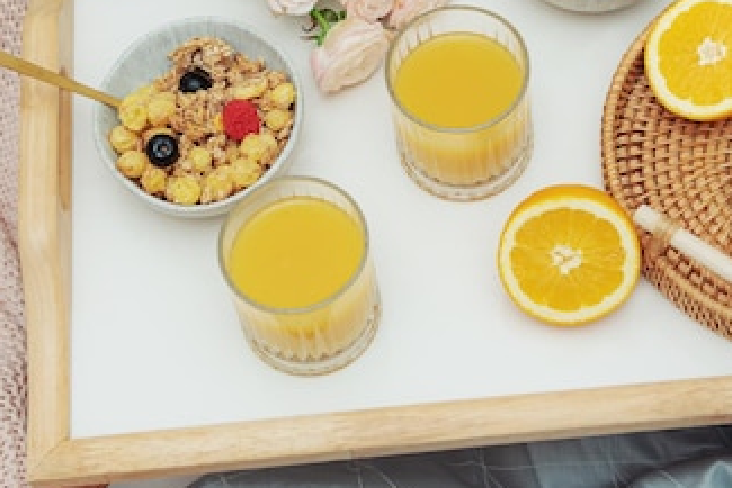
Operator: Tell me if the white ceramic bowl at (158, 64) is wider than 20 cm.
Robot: No.
